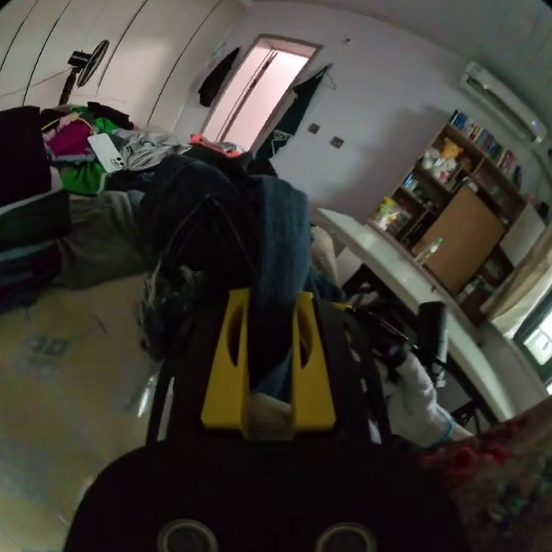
Prompt: Does the spot at pixel (275, 101) or the spot at pixel (433, 184) sit farther from the camera?
Response: spot at pixel (275, 101)

Prompt: Determine whether the spot at pixel (299, 138) is positioned farther from the camera than the spot at pixel (467, 203). (Y/N)
Response: Y

Prompt: What distance is the spot at pixel (385, 182) from the camera at (cm)? Number only.
Response: 232

Prompt: the depth at the spot at pixel (344, 162) (cm)? Number only.
Response: 252

